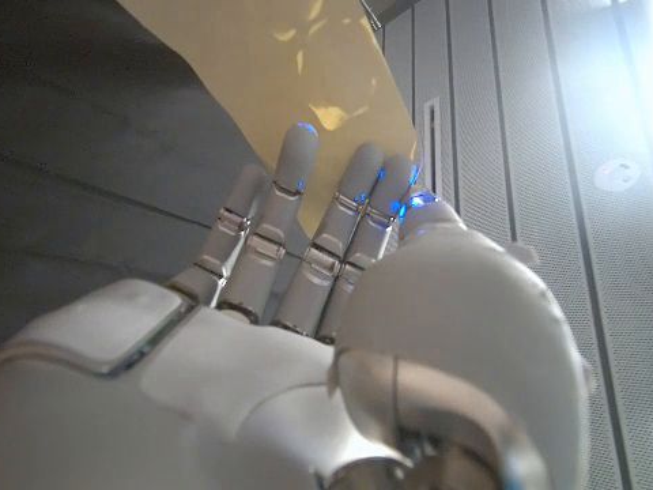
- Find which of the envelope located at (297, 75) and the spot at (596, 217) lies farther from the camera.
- The spot at (596, 217)
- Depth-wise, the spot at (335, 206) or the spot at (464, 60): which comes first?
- The spot at (335, 206)
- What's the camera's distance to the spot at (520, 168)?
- Approx. 1337mm
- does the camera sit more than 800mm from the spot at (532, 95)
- Yes
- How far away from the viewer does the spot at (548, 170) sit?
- Approx. 1263mm
